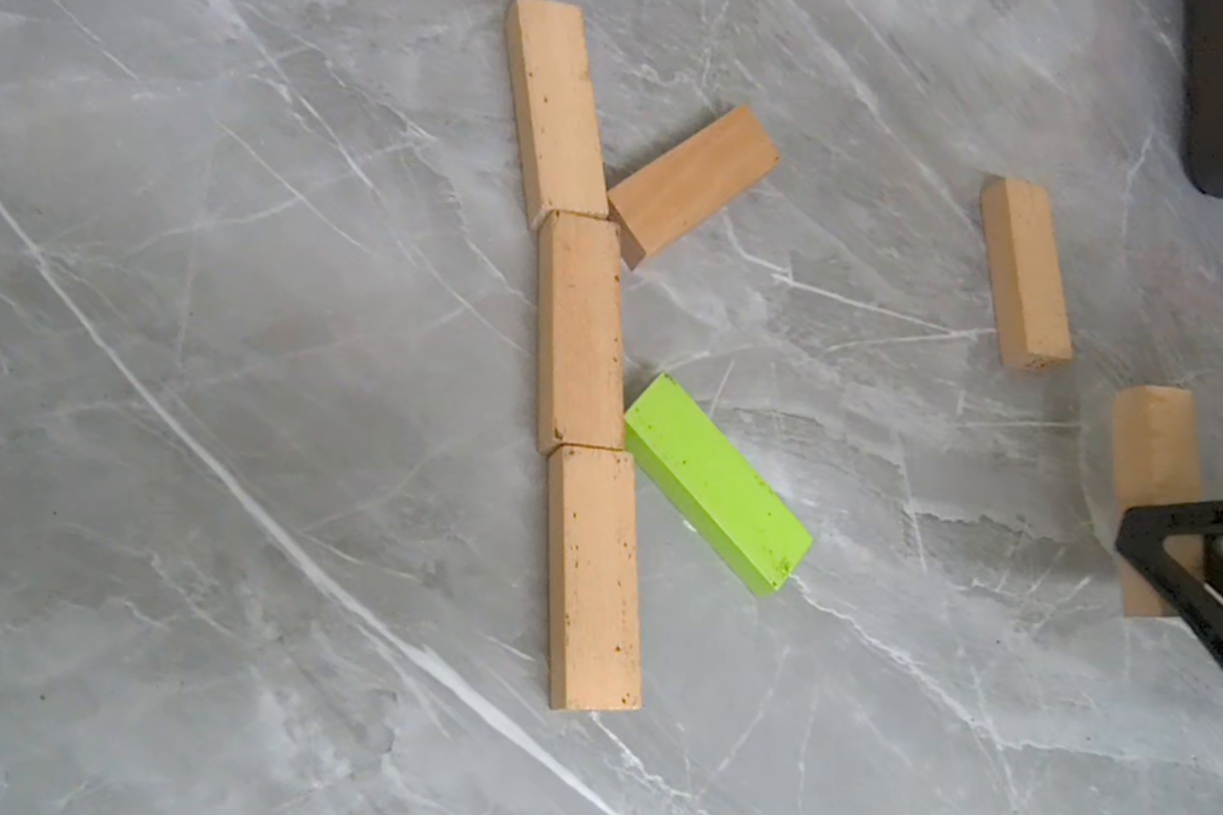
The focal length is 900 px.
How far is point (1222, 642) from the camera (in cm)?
27.6
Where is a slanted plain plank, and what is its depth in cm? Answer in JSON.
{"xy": [1153, 414], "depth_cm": 32.0}
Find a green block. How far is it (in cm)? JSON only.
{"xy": [700, 470], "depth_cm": 29.6}
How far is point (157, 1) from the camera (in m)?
0.276
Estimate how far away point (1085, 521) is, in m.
0.374
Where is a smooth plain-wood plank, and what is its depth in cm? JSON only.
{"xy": [690, 181], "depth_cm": 31.9}
